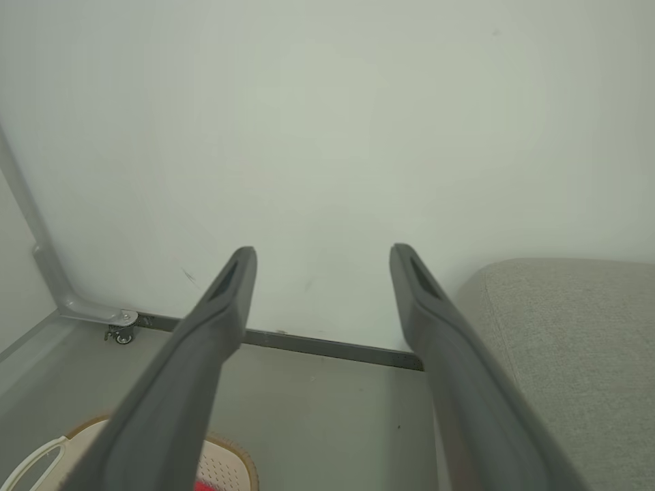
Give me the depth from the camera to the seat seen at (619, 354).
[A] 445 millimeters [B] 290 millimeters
[B] 290 millimeters
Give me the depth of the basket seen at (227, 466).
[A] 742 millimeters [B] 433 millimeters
[B] 433 millimeters
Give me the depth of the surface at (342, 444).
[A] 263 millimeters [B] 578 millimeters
[B] 578 millimeters
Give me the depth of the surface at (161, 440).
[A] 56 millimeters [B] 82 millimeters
[A] 56 millimeters
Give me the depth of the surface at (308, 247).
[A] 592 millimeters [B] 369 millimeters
[A] 592 millimeters
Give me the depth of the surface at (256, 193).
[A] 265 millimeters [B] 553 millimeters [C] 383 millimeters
[B] 553 millimeters
